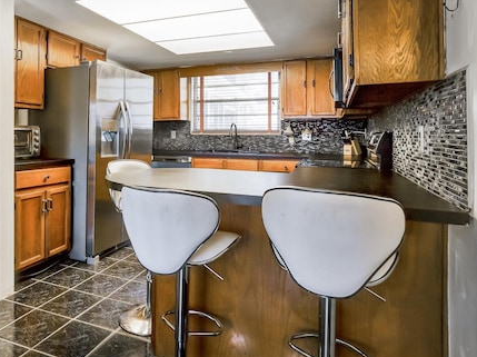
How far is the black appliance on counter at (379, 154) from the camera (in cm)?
240.6
